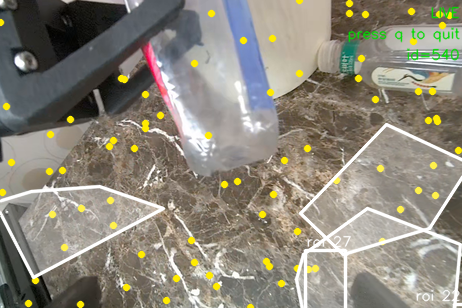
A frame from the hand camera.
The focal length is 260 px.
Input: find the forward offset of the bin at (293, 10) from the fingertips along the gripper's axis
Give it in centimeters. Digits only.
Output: 24.8
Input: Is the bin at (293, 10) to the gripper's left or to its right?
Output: right
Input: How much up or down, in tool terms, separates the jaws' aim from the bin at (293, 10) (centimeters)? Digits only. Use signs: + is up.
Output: 7.6
